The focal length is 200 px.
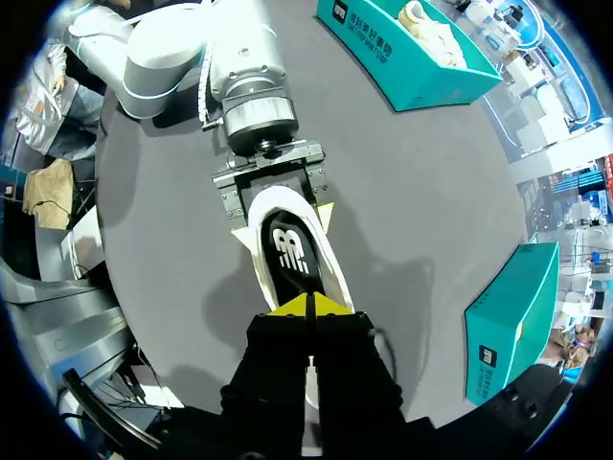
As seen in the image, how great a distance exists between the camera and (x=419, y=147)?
0.308m

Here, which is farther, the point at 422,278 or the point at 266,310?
the point at 422,278

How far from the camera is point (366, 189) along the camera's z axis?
0.952 ft

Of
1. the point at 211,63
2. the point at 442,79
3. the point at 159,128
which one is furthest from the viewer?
the point at 159,128

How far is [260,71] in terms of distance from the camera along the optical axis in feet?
0.566

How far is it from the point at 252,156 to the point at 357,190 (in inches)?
6.14

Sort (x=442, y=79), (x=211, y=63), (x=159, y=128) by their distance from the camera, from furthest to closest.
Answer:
(x=159, y=128)
(x=442, y=79)
(x=211, y=63)

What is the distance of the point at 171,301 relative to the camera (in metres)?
0.246

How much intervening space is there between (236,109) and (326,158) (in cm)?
16.9

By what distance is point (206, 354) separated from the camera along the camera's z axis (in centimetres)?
24.3

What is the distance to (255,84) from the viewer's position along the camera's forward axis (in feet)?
0.572

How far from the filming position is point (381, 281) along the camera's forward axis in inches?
11.05

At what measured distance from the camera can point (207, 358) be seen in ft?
0.793

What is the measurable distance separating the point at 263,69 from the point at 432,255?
1.179ft

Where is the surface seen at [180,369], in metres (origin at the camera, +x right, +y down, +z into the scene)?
(-0.232, 0.265, 0.232)

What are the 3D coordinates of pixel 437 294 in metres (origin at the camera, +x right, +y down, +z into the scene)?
(0.221, 0.129, 0.288)

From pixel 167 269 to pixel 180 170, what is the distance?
0.156 m

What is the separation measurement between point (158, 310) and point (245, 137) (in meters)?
0.306

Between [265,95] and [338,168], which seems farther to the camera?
[338,168]

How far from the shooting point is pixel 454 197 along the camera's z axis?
12.10 inches

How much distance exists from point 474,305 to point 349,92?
479 millimetres

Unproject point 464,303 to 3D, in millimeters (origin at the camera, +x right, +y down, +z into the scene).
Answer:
(304, 163, 292)

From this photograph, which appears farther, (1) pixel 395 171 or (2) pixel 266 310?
(1) pixel 395 171
